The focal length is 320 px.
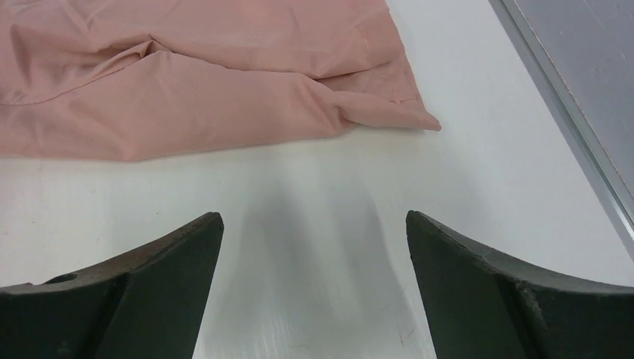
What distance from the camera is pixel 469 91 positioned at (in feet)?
0.765

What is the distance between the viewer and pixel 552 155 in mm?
222

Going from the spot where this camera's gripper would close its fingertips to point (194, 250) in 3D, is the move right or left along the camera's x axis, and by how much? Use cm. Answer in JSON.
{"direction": "left", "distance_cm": 4.2}

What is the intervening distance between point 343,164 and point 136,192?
12.3 cm

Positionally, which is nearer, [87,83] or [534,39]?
[87,83]

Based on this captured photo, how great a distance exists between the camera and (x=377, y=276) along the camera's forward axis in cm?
18.2

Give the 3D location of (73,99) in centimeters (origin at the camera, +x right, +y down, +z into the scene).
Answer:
(-13.6, -4.6, 18.1)

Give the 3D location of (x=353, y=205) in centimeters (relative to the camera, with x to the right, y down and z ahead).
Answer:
(2.3, 1.5, 19.4)

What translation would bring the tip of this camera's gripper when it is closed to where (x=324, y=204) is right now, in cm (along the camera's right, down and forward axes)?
(0.7, -0.3, 4.3)

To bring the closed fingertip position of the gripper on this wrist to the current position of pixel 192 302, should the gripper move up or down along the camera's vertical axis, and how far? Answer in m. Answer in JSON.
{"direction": "down", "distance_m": 0.026}

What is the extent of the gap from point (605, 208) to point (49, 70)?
0.376m

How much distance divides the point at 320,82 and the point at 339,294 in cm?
12.9

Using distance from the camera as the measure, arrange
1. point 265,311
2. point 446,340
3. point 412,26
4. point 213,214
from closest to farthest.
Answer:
point 446,340 → point 213,214 → point 265,311 → point 412,26

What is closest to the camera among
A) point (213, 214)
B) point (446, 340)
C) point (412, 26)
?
point (446, 340)

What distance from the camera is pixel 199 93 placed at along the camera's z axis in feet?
0.602

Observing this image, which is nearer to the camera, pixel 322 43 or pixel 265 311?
pixel 265 311

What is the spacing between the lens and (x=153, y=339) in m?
0.087

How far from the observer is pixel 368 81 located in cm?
21.2

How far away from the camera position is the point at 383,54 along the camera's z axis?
0.704 ft

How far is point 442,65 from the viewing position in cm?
23.9

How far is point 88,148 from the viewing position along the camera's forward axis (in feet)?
0.594

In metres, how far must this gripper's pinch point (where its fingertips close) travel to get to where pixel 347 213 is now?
0.047

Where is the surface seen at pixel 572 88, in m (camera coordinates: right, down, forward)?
(0.229, -0.082, 0.285)

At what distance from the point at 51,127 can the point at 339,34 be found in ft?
0.601

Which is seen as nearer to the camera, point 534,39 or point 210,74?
point 210,74

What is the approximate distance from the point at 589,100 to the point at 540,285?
0.993 feet

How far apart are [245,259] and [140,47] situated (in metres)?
0.134
